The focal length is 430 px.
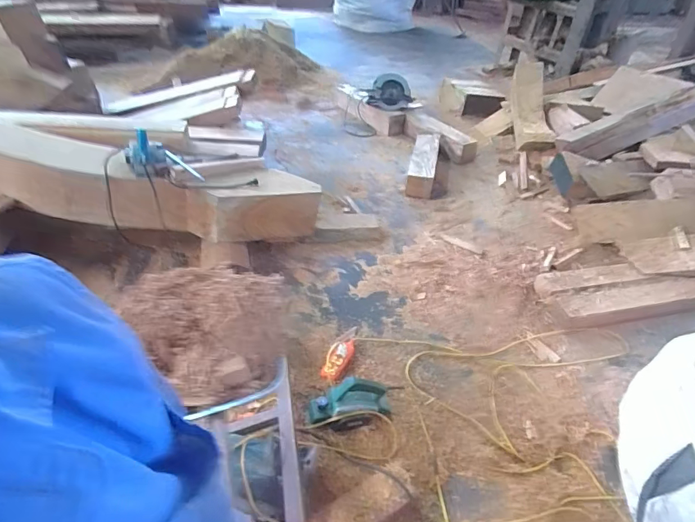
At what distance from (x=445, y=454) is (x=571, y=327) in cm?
79.2

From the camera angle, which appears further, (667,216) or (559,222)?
(559,222)

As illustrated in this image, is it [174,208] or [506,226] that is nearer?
[174,208]

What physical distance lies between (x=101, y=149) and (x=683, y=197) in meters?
2.783

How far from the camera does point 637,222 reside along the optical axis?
6.857ft

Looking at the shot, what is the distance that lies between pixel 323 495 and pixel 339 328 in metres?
0.642

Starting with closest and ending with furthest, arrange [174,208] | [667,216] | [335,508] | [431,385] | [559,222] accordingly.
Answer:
[335,508], [431,385], [174,208], [667,216], [559,222]

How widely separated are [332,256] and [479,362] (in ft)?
2.685

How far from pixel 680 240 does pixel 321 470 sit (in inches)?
74.40

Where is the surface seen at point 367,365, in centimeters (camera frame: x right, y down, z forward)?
(7.2, 37.6, 155.3)

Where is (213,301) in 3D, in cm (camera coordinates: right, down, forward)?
(-30.7, 9.2, 98.7)

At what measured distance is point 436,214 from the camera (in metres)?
2.356

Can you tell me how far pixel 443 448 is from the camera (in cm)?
130.8

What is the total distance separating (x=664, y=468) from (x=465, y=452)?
1.622ft

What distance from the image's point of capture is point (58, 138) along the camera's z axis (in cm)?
188.1

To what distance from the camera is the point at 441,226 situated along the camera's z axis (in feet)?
7.355

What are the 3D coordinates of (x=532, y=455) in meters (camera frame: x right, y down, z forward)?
(0.562, 0.590, 1.307)

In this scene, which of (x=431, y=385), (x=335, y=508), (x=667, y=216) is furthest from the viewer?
(x=667, y=216)

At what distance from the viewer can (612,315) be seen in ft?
5.685

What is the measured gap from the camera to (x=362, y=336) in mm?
1636

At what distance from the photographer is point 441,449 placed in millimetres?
1305

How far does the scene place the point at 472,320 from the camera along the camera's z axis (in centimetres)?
173.2
